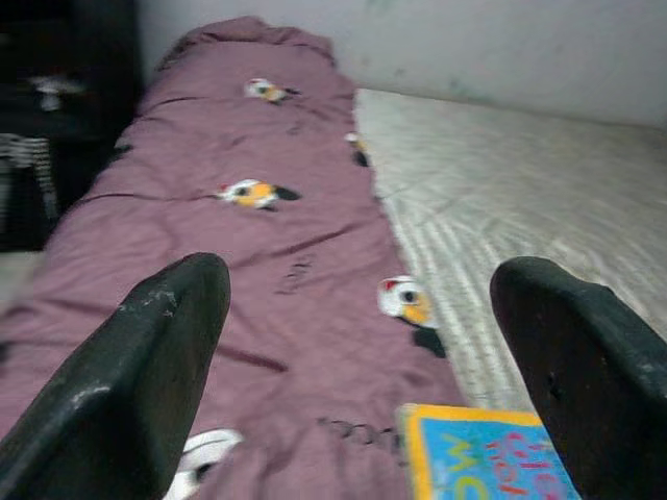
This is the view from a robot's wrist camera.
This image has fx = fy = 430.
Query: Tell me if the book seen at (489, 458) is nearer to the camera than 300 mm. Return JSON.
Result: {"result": false}
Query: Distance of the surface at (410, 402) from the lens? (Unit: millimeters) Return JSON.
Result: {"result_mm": 412}
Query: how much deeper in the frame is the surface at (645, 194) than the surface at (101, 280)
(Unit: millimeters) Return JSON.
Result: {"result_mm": 546}
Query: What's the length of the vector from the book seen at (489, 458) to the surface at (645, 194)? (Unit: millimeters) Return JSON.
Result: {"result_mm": 966}
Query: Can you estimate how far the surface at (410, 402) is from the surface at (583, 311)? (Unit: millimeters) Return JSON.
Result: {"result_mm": 373}
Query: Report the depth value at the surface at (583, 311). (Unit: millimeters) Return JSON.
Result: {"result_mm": 68}
